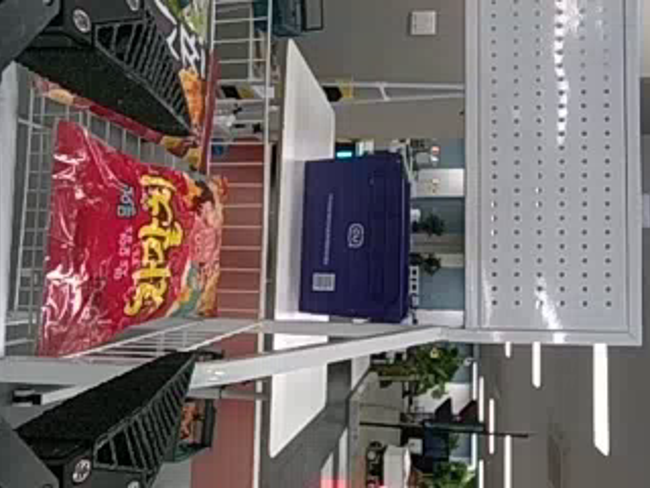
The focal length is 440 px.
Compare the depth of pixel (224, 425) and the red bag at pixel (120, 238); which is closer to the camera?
red bag at pixel (120, 238)
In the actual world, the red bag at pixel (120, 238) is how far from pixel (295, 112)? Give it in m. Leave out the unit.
1.10
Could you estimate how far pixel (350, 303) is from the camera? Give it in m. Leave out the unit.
1.35
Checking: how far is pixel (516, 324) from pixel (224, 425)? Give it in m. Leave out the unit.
2.42
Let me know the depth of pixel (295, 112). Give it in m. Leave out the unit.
1.40
